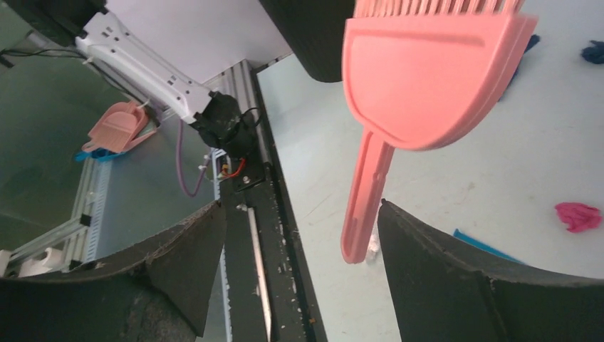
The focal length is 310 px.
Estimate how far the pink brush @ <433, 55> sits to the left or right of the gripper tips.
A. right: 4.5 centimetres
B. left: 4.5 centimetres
A. right: 4.5 centimetres

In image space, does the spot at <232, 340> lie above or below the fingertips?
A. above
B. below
B. below

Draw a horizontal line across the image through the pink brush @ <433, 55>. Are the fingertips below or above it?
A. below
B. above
A. below

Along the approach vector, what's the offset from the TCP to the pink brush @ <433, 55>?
1.3 centimetres.

